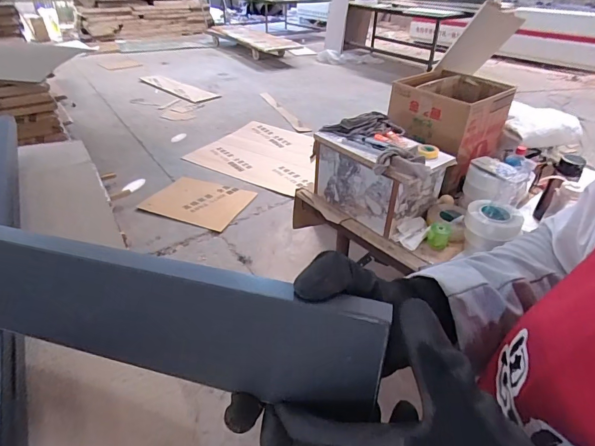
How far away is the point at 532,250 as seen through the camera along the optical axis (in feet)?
1.061

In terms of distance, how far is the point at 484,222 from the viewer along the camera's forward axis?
1.051 m

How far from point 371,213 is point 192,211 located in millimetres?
1357

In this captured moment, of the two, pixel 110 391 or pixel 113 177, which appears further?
pixel 113 177

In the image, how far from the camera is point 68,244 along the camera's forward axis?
24.5cm

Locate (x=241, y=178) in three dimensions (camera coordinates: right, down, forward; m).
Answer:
(-0.393, -0.312, 2.624)

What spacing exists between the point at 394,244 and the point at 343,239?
194 mm

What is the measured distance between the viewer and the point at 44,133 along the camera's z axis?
2.426 m

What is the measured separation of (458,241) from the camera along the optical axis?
1146 mm

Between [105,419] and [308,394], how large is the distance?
15.2 centimetres

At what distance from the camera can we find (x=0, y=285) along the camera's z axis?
0.283 meters

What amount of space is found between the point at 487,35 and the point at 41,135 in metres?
2.608

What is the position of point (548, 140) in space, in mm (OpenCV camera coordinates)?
(1011, -331, 1503)

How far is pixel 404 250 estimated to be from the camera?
1.113 m

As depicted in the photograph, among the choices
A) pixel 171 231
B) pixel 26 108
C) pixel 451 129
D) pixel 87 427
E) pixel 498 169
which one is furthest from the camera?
pixel 26 108

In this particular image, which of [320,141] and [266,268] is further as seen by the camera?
[266,268]

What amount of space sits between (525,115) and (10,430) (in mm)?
1727

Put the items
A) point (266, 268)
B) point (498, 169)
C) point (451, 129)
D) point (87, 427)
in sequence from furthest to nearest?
point (266, 268) → point (451, 129) → point (498, 169) → point (87, 427)

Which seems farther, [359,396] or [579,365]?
[359,396]

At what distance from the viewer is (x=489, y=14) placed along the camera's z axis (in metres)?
1.446

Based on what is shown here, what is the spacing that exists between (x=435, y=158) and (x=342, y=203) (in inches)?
12.63

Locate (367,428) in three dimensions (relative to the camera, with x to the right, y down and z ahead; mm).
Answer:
(35, 102, 189)

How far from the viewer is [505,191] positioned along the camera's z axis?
1086 mm
